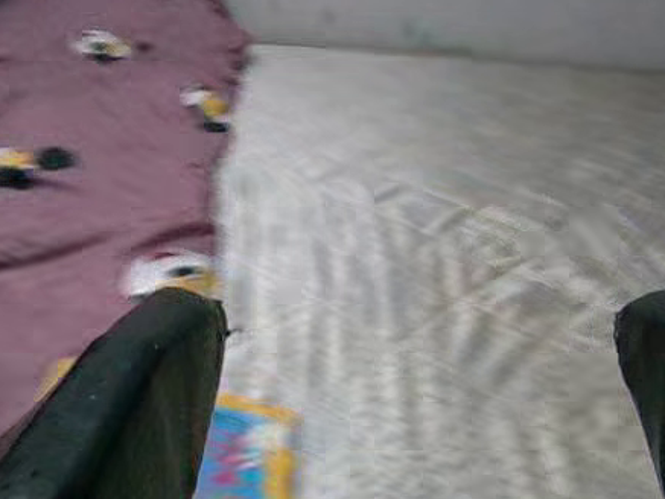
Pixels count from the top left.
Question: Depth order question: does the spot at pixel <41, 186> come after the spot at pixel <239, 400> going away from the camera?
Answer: Yes.

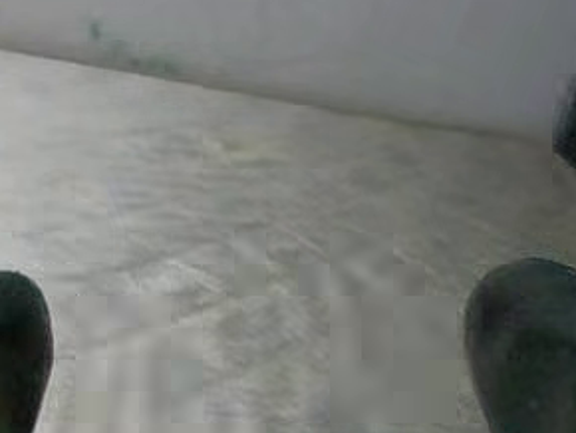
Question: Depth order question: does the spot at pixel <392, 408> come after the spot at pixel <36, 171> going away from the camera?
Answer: No.

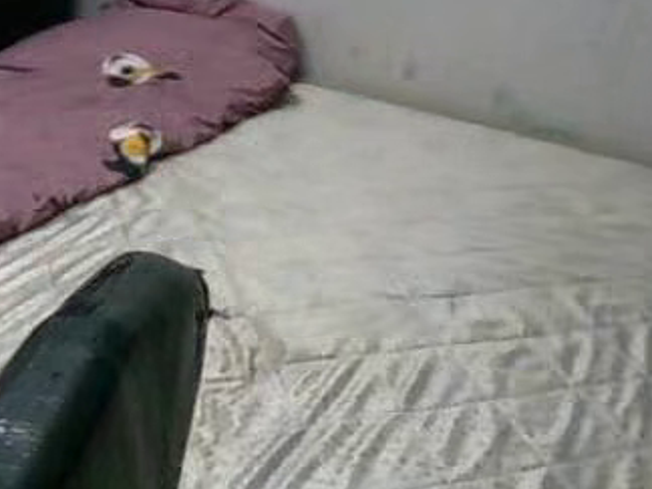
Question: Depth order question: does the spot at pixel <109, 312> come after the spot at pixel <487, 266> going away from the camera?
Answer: No.

